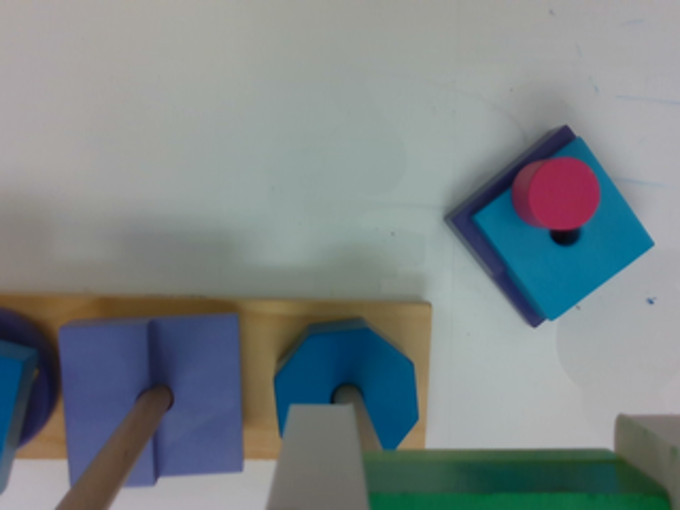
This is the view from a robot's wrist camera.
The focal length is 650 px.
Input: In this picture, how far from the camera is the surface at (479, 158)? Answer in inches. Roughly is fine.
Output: Depth: 14 in.
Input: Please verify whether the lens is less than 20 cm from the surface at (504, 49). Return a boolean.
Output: False
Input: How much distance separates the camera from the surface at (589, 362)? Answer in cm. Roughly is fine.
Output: Approximately 38 cm.
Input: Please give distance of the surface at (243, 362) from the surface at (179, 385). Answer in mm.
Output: 43 mm
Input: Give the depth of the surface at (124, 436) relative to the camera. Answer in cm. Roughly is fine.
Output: Depth: 25 cm.
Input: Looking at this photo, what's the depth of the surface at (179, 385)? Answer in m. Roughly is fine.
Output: Roughly 0.31 m.
